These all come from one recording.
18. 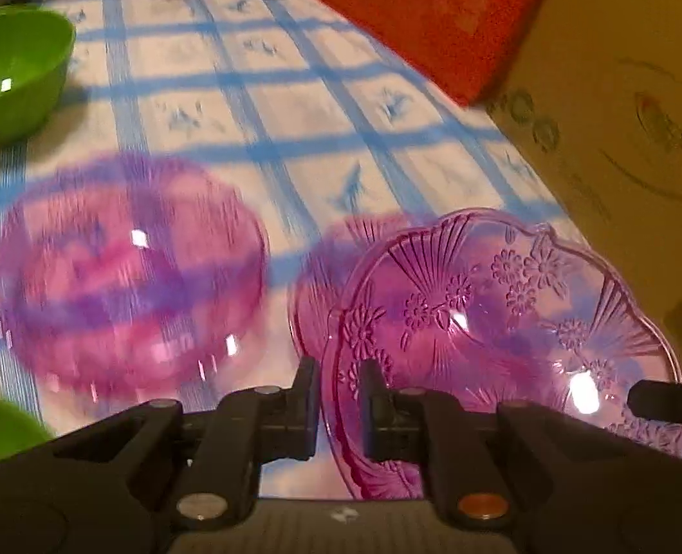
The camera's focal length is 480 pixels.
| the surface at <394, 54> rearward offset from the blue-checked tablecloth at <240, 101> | 13.4 centimetres |
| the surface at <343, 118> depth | 46.0 centimetres |
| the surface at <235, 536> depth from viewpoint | 5.6 centimetres |
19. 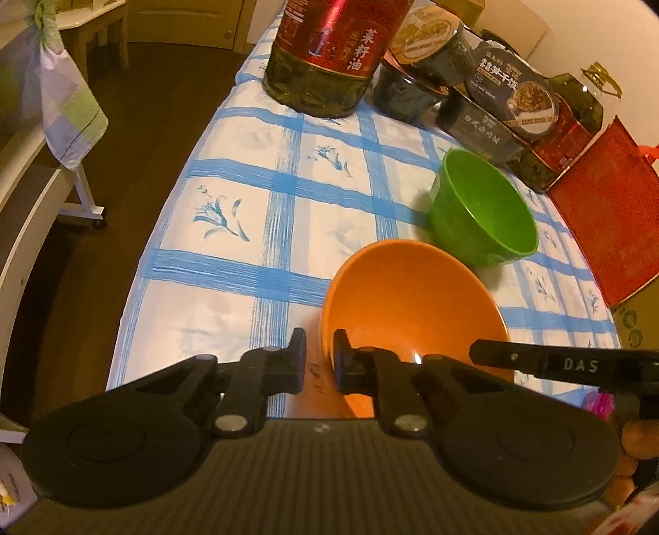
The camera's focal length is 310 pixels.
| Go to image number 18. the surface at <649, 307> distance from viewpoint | 40.5 centimetres |
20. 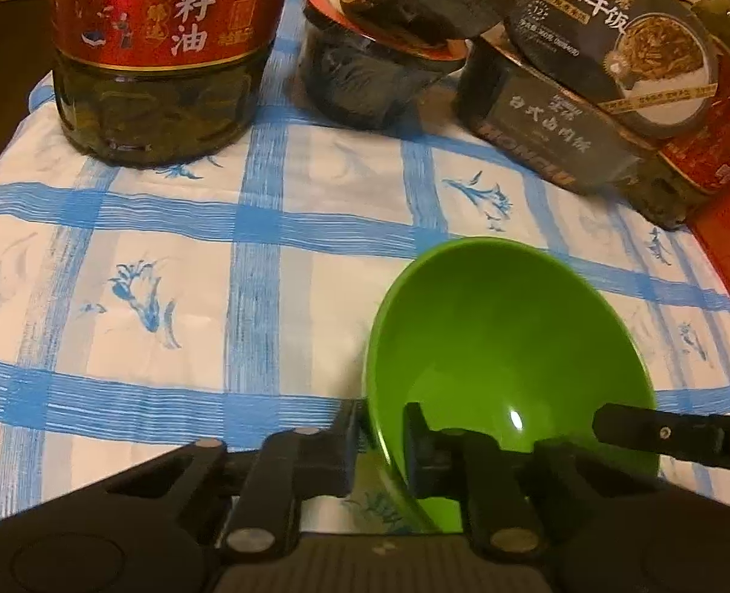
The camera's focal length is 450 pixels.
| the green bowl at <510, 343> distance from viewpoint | 22.0 centimetres |
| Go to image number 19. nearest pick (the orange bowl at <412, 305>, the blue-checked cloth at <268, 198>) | the orange bowl |
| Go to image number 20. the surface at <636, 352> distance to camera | 18.8 centimetres |
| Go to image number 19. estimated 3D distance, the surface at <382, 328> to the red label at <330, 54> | 32.8 centimetres |
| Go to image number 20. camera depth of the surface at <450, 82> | 41.8 centimetres |
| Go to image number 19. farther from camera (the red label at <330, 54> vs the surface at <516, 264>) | the surface at <516, 264> |
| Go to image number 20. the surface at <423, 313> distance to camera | 19.8 centimetres |
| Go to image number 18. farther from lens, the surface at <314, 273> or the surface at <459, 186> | the surface at <459, 186> |
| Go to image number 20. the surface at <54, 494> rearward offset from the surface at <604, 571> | 10.3 centimetres |
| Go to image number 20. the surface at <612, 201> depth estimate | 41.3 centimetres |
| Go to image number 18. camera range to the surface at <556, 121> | 46.6 centimetres |
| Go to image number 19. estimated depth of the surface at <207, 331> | 20.4 centimetres |
